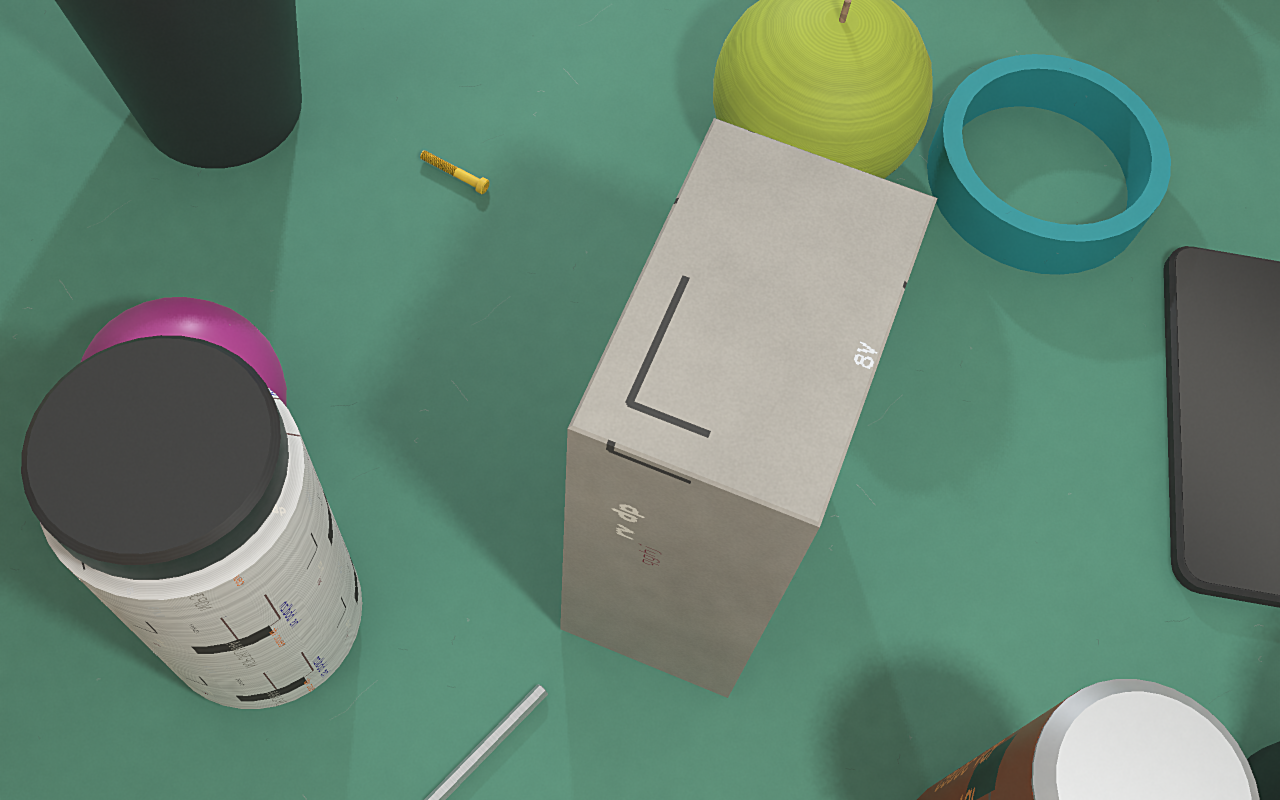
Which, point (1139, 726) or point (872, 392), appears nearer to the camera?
point (1139, 726)

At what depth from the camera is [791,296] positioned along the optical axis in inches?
12.28

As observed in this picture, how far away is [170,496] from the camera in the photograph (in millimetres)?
302

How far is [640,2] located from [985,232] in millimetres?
181

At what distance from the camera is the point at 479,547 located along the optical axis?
0.450 meters

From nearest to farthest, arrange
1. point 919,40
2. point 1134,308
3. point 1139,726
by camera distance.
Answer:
point 1139,726, point 919,40, point 1134,308

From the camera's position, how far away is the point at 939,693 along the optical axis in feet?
1.437

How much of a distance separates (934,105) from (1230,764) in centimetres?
32.6

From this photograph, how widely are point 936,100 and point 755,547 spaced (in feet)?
1.002

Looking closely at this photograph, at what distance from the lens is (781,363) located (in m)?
0.304

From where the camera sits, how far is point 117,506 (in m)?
0.300

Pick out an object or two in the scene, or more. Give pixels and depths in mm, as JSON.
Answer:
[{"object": "jar", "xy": [195, 517], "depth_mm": 300}, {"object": "box", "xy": [729, 401], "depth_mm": 298}]

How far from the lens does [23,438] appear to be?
457 millimetres

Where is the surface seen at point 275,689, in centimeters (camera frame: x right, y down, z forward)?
(-11.2, 8.9, 40.0)

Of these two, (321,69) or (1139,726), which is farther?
(321,69)

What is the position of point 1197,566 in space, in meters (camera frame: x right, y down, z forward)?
(0.196, 0.058, 0.456)

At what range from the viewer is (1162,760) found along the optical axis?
0.977ft

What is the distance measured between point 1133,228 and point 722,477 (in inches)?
11.13
